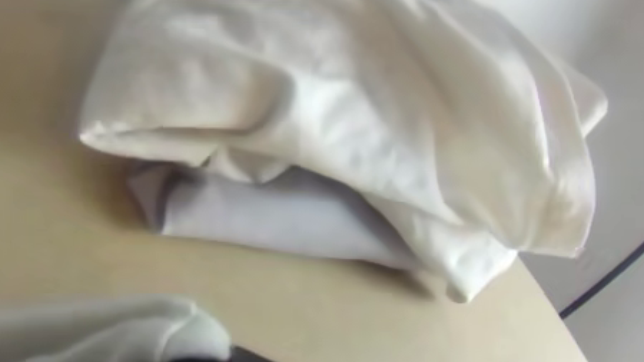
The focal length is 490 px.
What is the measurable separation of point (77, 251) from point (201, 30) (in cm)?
11.1

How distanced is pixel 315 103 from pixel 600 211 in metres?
1.163

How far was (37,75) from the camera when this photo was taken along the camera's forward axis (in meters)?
0.255

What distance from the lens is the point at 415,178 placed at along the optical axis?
0.228 metres

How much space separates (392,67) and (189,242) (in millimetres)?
129

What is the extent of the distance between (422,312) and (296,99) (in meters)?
0.157

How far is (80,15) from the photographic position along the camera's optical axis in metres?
0.328

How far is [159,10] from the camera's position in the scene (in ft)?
0.703

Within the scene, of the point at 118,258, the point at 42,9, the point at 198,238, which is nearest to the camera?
the point at 118,258

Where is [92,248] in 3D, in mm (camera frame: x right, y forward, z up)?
(-98, 194, -28)

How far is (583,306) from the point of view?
1.017m

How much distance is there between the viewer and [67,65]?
276mm

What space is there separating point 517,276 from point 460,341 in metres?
0.131

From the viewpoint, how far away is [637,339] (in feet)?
2.999

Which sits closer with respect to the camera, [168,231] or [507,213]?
[168,231]

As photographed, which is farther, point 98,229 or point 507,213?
point 507,213

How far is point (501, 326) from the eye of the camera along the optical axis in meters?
0.322

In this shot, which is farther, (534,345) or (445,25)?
(534,345)

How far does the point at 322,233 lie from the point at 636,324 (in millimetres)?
1025

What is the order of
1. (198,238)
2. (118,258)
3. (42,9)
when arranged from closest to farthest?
1. (118,258)
2. (198,238)
3. (42,9)

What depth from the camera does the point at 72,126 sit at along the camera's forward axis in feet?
0.788

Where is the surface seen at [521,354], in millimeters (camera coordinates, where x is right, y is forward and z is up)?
(145, 314, -115)

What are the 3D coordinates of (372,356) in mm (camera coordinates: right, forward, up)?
(28, 238, -87)
